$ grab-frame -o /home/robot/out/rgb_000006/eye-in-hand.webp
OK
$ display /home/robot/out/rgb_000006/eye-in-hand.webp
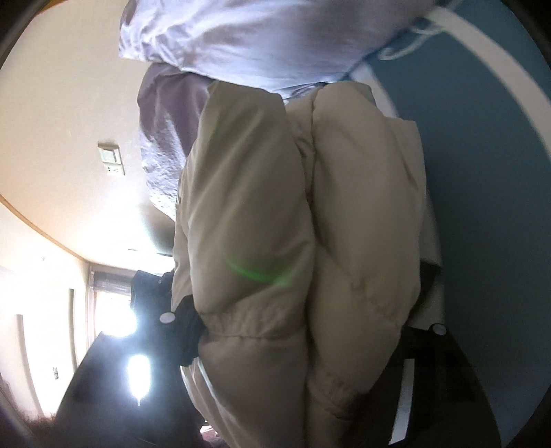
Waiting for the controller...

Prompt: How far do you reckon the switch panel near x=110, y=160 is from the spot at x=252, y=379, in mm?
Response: 776 millimeters.

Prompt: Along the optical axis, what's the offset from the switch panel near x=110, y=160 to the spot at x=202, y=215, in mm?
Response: -461 millimeters.

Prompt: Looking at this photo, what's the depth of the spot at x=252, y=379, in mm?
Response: 63 millimeters.

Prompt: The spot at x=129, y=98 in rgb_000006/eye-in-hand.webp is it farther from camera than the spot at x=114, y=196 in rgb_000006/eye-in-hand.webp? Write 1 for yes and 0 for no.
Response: 0

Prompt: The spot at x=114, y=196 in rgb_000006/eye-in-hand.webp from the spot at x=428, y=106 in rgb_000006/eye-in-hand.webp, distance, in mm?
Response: 1066 millimeters.

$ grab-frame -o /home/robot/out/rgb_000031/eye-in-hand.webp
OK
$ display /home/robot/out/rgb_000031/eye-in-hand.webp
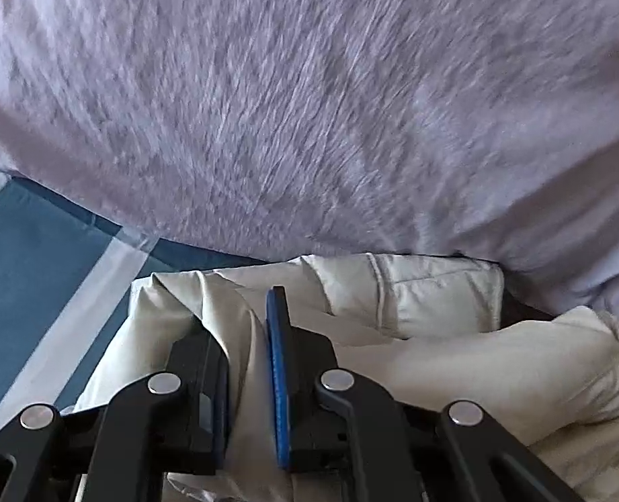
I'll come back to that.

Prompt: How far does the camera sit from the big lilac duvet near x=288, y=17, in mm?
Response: 198 millimeters.

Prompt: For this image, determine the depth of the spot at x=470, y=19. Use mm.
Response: 190 millimeters.

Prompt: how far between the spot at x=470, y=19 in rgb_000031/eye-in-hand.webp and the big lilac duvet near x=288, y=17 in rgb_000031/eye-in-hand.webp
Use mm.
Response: 101 millimeters.

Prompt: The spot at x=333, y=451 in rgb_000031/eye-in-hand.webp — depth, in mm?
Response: 72 millimeters.

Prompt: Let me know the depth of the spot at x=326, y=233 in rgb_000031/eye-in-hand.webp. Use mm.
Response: 295 millimeters.

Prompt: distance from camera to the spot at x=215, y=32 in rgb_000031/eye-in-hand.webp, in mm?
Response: 206 millimeters.

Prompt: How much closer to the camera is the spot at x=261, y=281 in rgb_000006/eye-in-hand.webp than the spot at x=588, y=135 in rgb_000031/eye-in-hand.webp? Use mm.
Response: 160 millimeters.

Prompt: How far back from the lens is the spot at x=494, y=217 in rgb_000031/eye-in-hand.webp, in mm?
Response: 266 millimeters.

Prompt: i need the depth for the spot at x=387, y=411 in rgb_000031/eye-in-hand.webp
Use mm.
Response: 74 millimeters.

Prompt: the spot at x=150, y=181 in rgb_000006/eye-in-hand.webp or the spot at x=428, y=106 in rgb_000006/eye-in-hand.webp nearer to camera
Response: The spot at x=428, y=106 in rgb_000006/eye-in-hand.webp.

